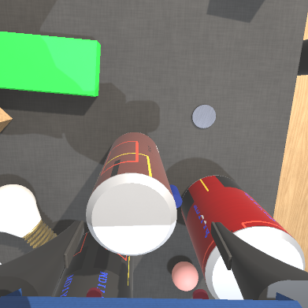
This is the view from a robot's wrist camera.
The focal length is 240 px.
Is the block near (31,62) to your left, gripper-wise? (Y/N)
Y
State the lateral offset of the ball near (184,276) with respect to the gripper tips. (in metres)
Approximately 0.043 metres to the right.
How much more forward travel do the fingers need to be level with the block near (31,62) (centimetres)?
Around 10.1 centimetres to go.
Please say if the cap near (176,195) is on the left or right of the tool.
Right, no doubt.
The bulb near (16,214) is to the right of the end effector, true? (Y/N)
N
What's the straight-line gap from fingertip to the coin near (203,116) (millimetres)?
154 millimetres.
